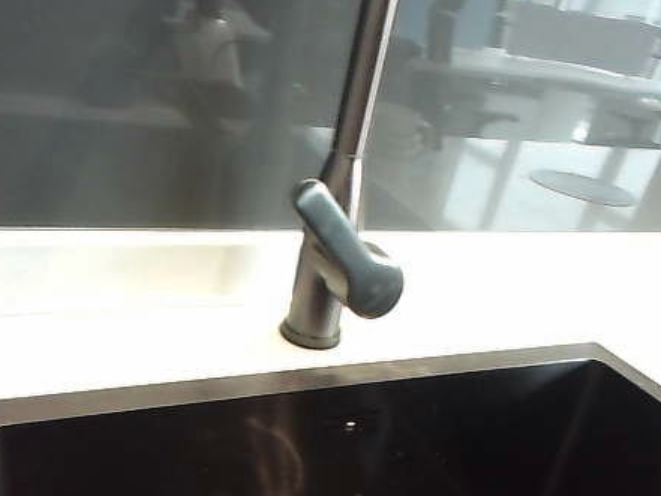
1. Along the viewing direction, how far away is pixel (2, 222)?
0.471 meters
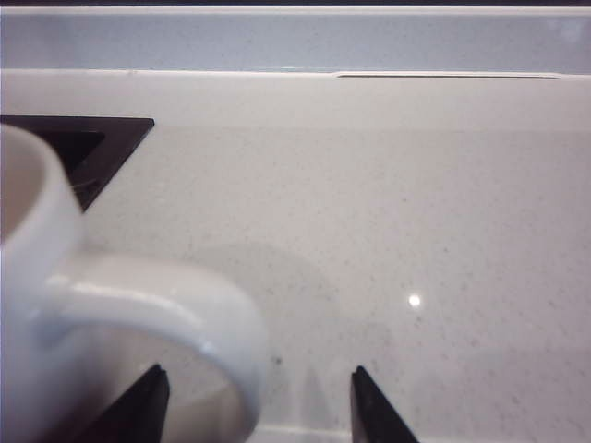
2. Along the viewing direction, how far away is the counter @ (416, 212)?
0.223 meters
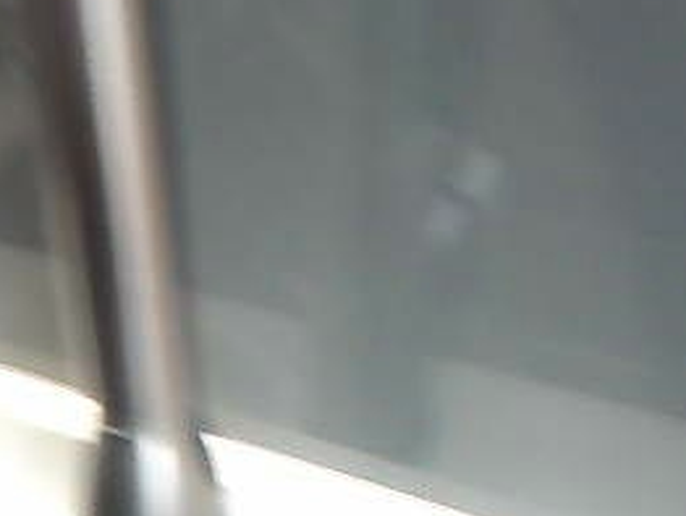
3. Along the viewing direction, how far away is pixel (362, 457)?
0.358 meters
